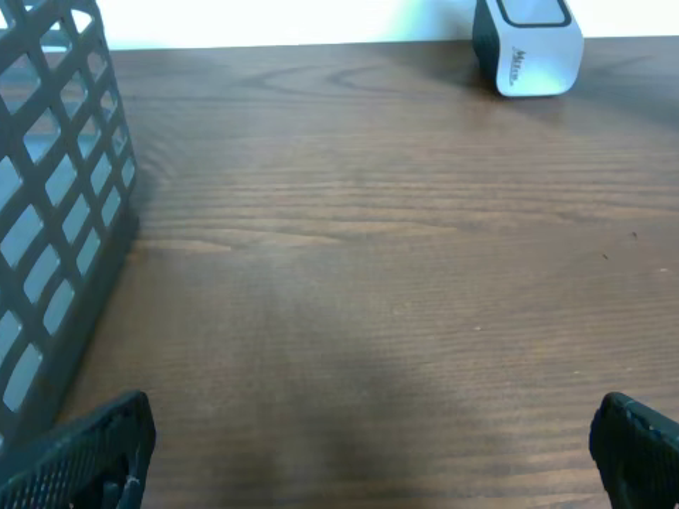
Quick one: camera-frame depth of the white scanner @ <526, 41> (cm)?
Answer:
42
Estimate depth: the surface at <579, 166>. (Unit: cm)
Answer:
38
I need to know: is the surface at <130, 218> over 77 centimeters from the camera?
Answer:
No.
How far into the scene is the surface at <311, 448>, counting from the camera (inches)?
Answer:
9
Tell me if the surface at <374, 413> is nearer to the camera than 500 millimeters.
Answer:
Yes.
